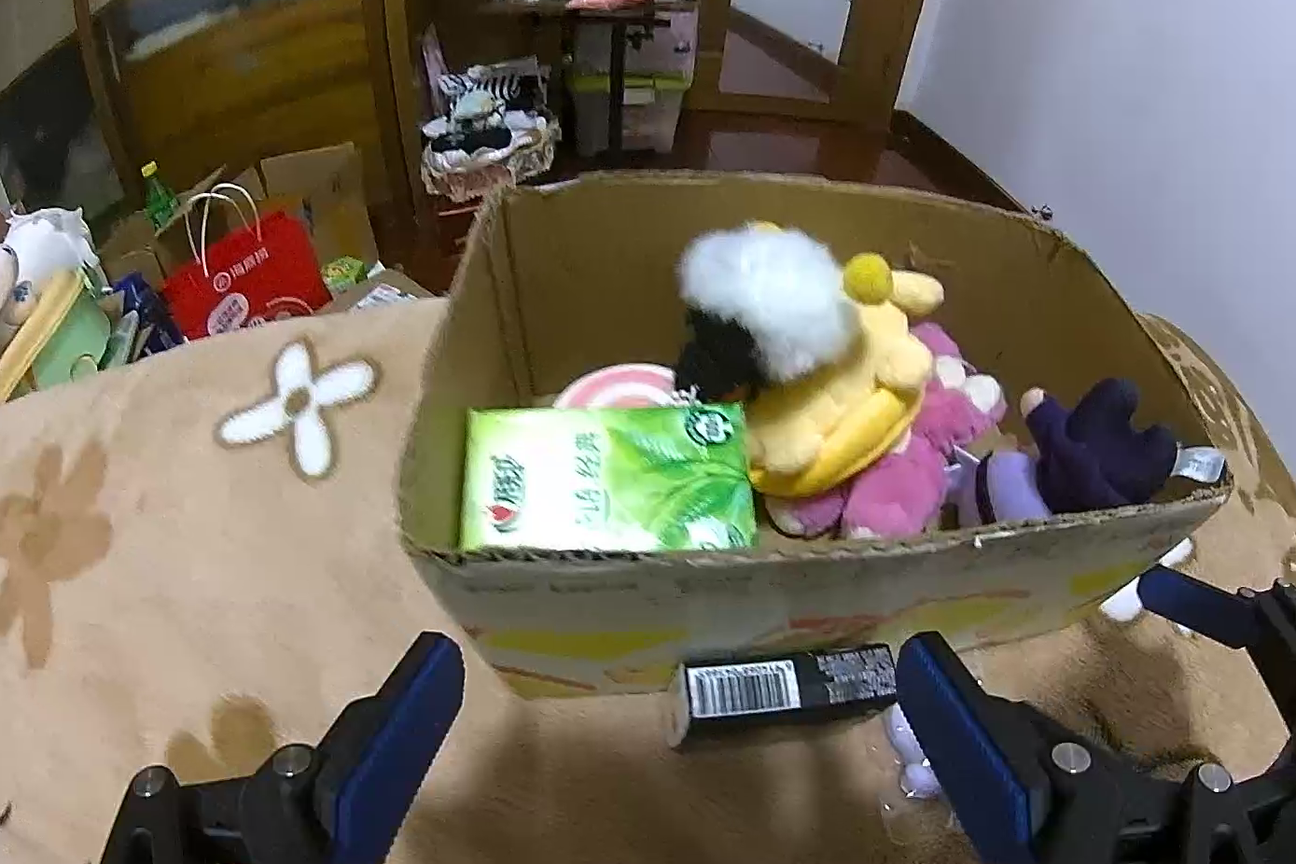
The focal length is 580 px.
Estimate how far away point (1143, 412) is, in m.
0.17
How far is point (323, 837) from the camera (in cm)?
5.4
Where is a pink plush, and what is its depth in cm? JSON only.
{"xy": [911, 457], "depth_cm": 20.3}
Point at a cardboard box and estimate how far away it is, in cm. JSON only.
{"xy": [782, 589], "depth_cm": 11.9}
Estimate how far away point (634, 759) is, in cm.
17.6
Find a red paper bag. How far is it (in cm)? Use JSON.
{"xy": [241, 282], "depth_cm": 59.2}
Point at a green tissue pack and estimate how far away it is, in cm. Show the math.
Pixel: (604, 477)
Endpoints: (463, 482), (748, 475)
Span in the image = sqrt((748 - 463)^2 + (482 - 475)^2) = 285 px
Physical span ≈ 7.0 cm
Depth = focal length * physical span / span in the image = 580 * 7.0 / 285 = 14.2 cm
